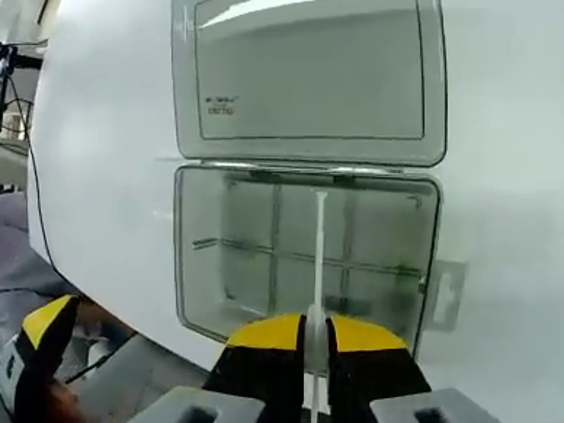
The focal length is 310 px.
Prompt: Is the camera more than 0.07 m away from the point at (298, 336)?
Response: yes

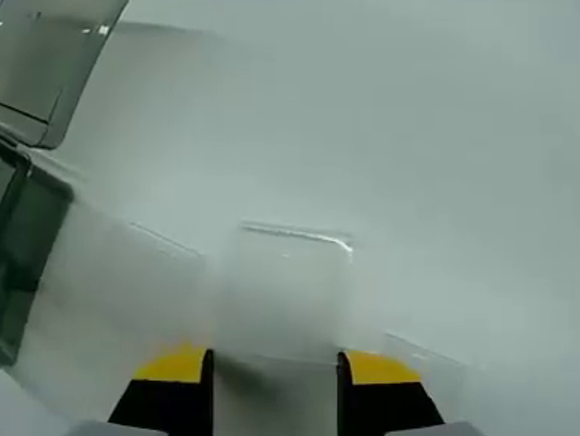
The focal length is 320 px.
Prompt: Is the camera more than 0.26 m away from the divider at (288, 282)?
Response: no

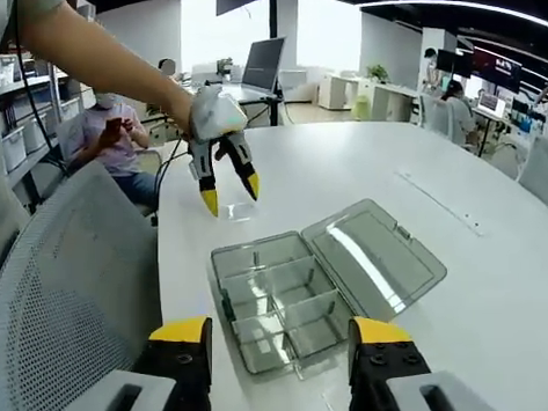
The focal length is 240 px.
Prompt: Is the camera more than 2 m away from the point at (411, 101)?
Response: yes

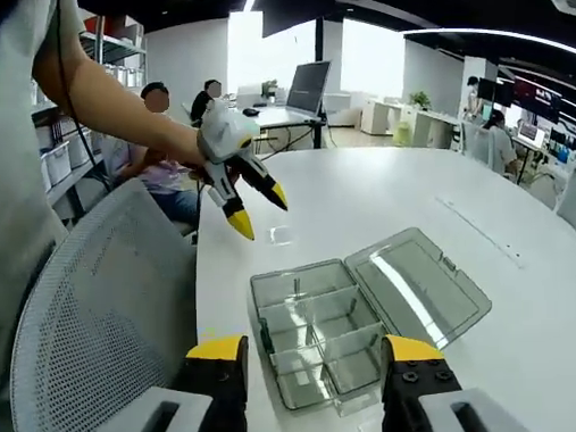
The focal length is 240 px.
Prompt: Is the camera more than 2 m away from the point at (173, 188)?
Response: no

